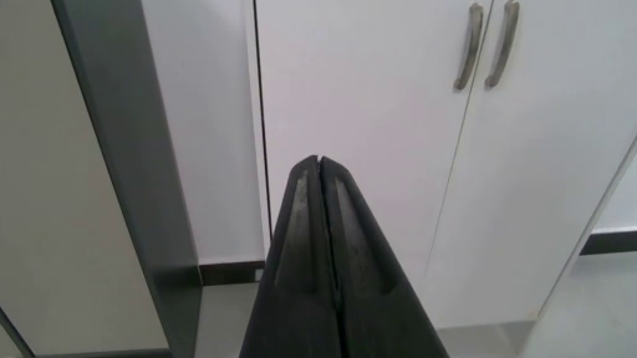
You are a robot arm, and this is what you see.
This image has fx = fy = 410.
Question: At what distance from the camera does the point at x=37, y=342 appear? Give it in centimetres.
Answer: about 60.0 centimeters

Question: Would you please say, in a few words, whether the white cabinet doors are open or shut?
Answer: They are shut.

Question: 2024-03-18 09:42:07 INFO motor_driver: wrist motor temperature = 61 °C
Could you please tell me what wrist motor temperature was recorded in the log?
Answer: The recorded wrist motor temperature was 61 °C.

Question: Which is closer: the point at x=586, y=293, the point at x=377, y=62?
Answer: the point at x=377, y=62

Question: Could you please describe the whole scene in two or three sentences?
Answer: The photo shows a white cabinet with metal pulls standing in front of a pale wall with a dark skirting board. A grey panel stands on the left, and the floor is light-coloured. Black gripper fingers reach up from the bottom of the view.

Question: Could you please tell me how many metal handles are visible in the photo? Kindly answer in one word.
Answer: Two

